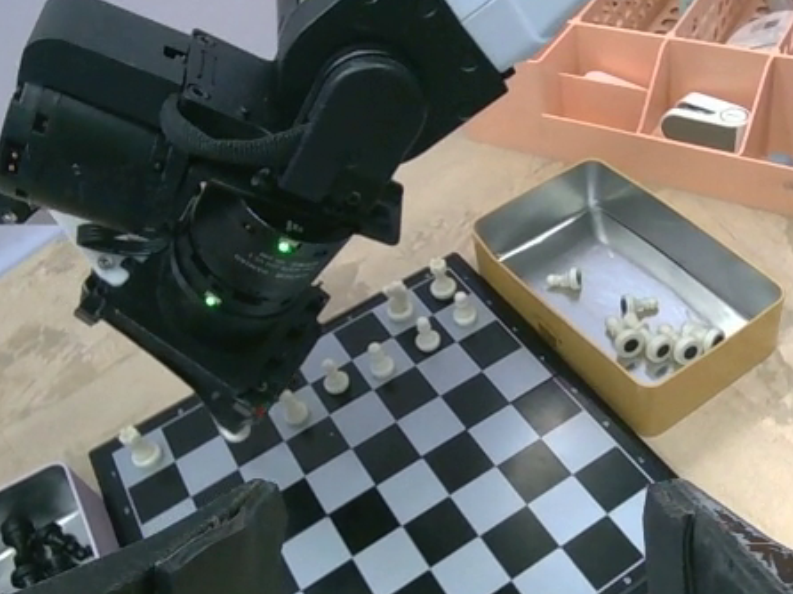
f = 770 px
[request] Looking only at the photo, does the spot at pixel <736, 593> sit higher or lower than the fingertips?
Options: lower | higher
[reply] lower
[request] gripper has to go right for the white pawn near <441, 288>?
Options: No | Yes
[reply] No
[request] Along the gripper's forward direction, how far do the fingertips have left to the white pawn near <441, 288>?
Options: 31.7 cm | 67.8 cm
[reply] 31.7 cm
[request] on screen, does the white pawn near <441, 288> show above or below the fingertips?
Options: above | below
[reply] above
